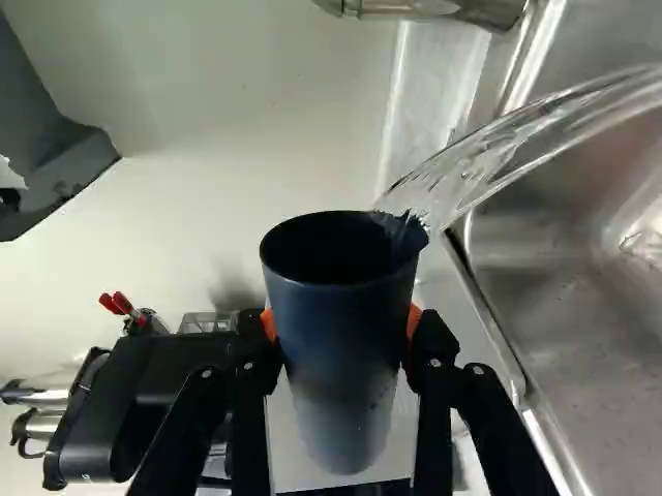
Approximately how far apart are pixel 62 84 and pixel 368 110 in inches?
16.83

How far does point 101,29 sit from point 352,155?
1.177ft

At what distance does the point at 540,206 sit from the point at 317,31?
364 mm

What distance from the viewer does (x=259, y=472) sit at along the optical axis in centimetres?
8.2

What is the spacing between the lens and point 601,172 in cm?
28.5

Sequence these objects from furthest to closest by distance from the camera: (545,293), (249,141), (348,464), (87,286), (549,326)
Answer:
(87,286), (249,141), (545,293), (549,326), (348,464)

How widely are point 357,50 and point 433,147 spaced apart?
0.17 metres

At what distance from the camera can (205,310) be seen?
2.355 ft

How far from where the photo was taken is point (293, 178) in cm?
44.6

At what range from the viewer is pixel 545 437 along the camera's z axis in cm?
21.9

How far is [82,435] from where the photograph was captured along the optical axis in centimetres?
38.6

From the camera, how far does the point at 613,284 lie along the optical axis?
0.987 ft

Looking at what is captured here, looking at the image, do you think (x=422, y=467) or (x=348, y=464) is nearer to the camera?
(x=422, y=467)

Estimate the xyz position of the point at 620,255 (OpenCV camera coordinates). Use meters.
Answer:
(0.363, -0.002, 0.311)

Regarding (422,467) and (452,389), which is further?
(452,389)

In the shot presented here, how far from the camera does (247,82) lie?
340mm

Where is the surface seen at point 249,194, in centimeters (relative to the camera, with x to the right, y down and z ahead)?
(-17.0, -11.8, 46.3)

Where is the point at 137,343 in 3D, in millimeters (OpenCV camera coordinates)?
(-413, 175, 497)

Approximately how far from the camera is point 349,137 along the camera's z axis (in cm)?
40.4

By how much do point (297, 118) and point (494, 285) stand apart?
1.199 ft

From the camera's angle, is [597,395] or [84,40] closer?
[597,395]

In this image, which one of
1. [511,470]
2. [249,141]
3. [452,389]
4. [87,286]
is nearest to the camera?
[511,470]

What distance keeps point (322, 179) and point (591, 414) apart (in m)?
0.45
